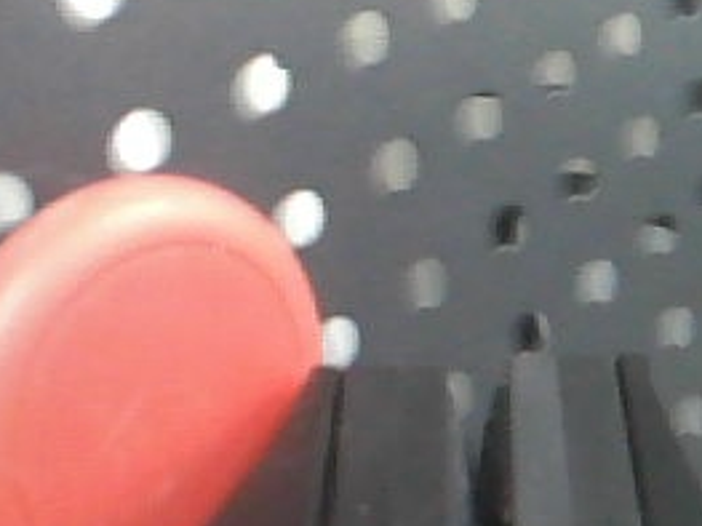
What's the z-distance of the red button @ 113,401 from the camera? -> 4.5 inches
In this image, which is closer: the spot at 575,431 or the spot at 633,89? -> the spot at 575,431
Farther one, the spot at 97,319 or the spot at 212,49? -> the spot at 212,49
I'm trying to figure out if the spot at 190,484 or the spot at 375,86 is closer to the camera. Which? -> the spot at 190,484
